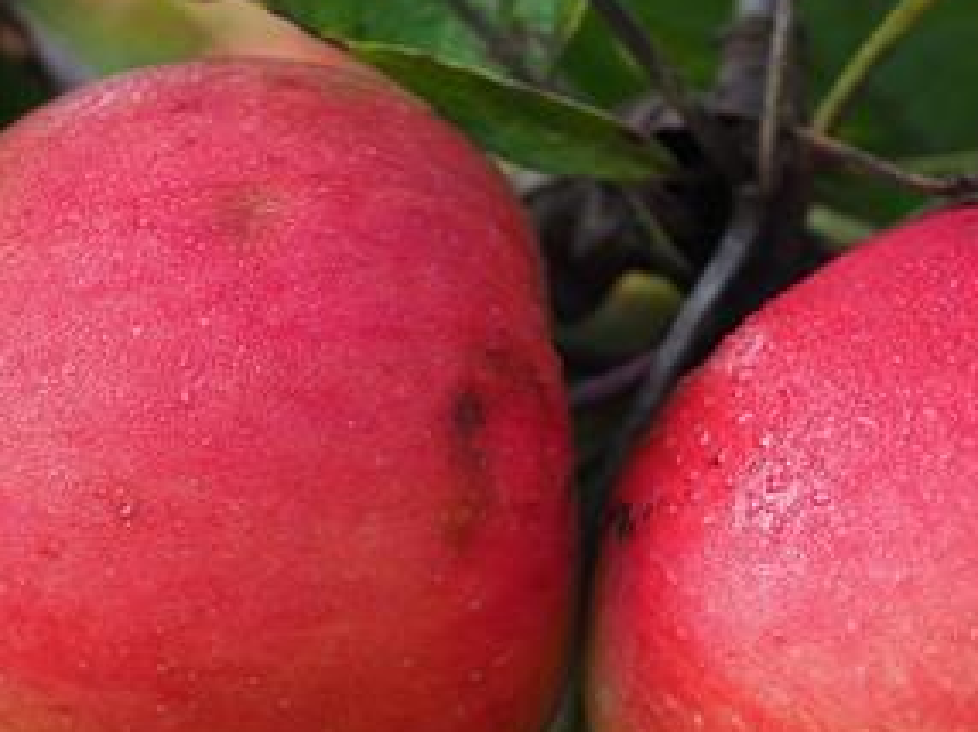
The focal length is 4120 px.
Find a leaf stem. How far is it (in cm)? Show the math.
Position in the image: (887, 169)
Edge pixels: (798, 135), (972, 193)
Apparent size = √((972 - 798)² + (193 - 135)²) = 183 px
Real size ≈ 1.6 cm
Depth = focal length × real size / apparent size = 4120 × 1.6 / 183 = 36.0 cm
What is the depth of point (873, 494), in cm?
32.1
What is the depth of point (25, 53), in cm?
38.5
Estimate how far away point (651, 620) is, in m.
0.332
